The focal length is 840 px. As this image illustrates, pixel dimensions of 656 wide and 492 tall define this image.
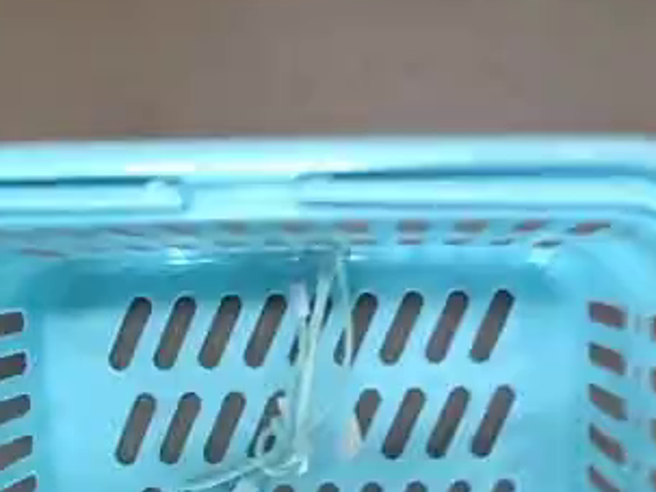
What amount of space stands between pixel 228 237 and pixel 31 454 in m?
0.16

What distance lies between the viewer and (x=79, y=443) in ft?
1.35

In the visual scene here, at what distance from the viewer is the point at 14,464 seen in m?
0.38

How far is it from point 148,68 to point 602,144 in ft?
0.83

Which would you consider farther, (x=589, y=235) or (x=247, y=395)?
(x=247, y=395)

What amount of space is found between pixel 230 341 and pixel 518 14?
0.20m

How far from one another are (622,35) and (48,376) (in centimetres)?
31.5

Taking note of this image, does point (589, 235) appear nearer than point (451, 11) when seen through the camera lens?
Yes

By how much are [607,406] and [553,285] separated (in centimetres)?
6.9

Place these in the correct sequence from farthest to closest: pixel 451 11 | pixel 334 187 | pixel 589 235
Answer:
pixel 451 11 > pixel 589 235 > pixel 334 187

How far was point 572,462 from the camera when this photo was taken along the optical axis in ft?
1.28

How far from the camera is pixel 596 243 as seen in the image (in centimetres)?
31.3

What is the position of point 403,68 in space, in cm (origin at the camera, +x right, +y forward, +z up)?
(3.6, 40.3, 8.2)

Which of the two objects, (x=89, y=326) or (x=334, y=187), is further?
(x=89, y=326)

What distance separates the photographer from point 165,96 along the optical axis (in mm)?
412

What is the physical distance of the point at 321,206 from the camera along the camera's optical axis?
240mm

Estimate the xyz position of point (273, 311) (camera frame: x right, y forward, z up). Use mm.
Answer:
(-25, 407, -32)

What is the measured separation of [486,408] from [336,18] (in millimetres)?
197

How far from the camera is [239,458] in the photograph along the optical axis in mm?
410

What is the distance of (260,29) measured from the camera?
40.8 centimetres

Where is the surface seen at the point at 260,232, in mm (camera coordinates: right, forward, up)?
(-23, 302, 4)

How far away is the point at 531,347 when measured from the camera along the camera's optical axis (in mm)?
396

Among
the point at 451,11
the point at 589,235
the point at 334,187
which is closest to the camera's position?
the point at 334,187
